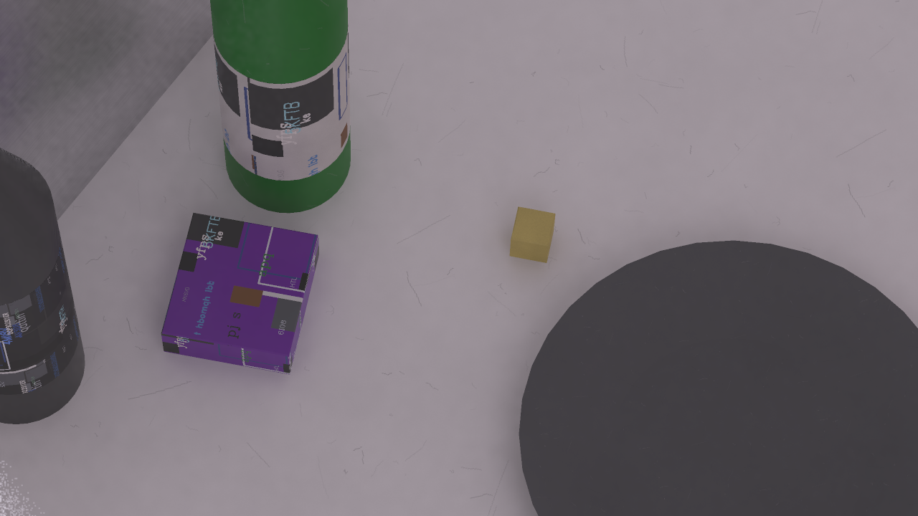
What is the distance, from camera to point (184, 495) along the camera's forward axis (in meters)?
1.72

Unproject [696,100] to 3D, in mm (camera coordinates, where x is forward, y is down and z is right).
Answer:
(1845, -97, 146)

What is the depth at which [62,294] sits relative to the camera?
1.65m

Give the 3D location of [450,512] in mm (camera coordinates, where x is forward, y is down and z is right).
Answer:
(1714, 145, -5)

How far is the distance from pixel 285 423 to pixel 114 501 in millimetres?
108

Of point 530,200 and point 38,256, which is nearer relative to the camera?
point 38,256

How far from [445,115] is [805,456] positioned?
309 mm

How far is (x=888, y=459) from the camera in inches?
67.96

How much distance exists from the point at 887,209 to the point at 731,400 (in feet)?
0.54

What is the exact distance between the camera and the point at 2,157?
1547 millimetres

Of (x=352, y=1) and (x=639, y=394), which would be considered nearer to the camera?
(x=639, y=394)

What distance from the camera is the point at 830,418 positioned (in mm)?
1742

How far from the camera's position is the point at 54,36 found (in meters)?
1.65

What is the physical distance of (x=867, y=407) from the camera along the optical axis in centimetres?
174.3

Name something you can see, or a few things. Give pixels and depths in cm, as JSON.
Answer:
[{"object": "box", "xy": [240, 293], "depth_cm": 174.8}]

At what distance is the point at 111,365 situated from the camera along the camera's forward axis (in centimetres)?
175.3

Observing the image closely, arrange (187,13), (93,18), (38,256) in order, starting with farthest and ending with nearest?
(187,13)
(93,18)
(38,256)

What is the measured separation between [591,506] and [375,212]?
0.761 ft
